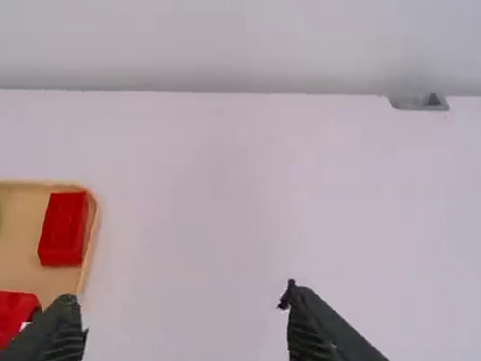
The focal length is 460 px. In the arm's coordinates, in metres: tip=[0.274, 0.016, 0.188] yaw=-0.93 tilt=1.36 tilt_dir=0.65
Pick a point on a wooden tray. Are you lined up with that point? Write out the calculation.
Wooden tray: pixel (12, 263)
Spot straight below the gripper: below the image
Error right in the image ≈ -0.146 m
Error up in the image ≈ 0.184 m
Image right, in the arm's axes = (cos(yaw), sin(yaw)) = (cos(-0.93), sin(-0.93)) = (0.598, -0.802)
Image up, in the arm's axes = (-sin(yaw), cos(yaw)) = (0.802, 0.598)
Move = error right × image right + error up × image up = -0.146 × (0.598, -0.802) + 0.184 × (0.802, 0.598) = (0.060, 0.227) m
Goal = tip + move = (0.274, 0.016) + (0.060, 0.227) = (0.334, 0.243) m
Distance to move = √(0.060² + 0.227²) = 0.235 m
Lined up (within 0.02 m)? 0.235 ≥ 0.02, so no
